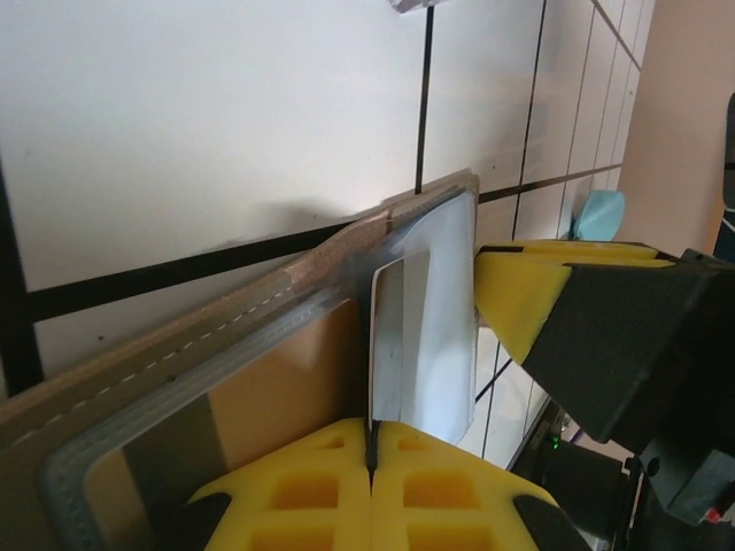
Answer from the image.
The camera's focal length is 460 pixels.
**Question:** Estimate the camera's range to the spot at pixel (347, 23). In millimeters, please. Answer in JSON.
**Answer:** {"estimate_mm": 92}

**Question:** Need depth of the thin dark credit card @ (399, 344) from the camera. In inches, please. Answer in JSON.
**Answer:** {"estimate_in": 4.8}

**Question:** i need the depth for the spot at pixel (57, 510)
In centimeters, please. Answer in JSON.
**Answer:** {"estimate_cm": 5.5}

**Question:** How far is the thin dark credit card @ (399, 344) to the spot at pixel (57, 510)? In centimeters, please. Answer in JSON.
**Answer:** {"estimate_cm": 8.2}

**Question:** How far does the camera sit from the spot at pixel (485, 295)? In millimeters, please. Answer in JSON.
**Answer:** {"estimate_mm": 162}

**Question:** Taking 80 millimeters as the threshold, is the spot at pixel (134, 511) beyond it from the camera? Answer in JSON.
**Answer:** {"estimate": false}

